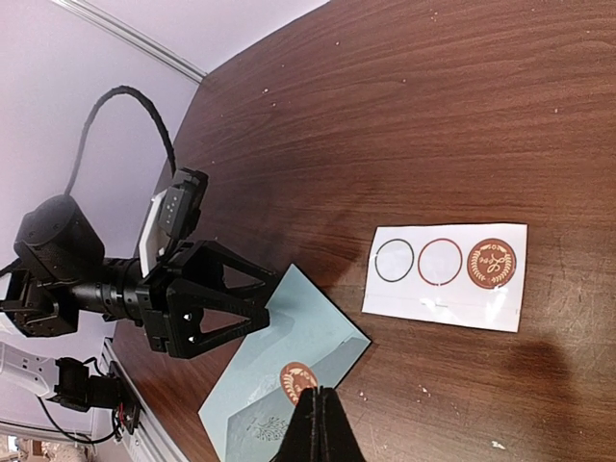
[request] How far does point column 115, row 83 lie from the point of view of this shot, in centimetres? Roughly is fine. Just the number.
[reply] 65
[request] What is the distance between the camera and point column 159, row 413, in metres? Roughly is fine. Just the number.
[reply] 0.39
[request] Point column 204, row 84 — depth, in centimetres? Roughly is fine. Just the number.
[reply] 72
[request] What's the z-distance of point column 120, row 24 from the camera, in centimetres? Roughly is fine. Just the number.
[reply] 61
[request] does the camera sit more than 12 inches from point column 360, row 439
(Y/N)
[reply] N.
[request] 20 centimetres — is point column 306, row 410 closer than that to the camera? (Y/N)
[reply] Y.
